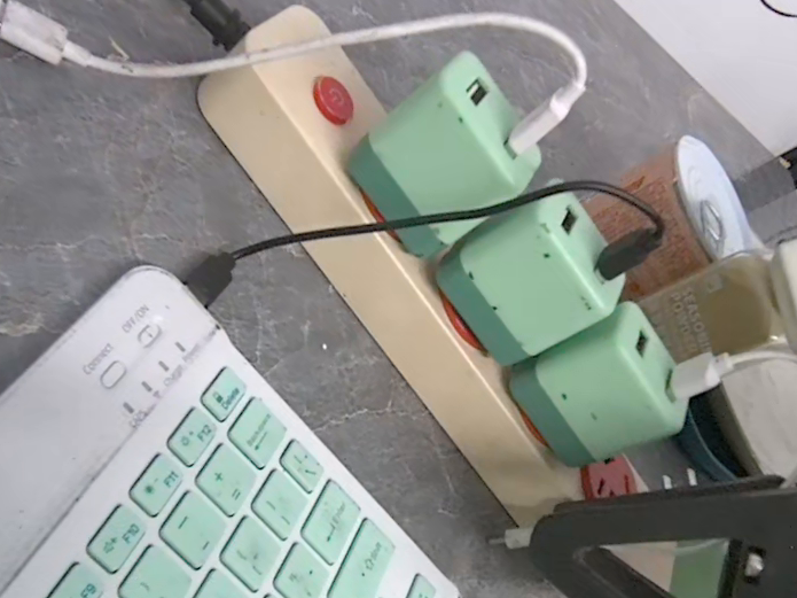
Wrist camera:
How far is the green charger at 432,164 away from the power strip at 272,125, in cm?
5.5cm
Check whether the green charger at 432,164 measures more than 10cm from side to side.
no
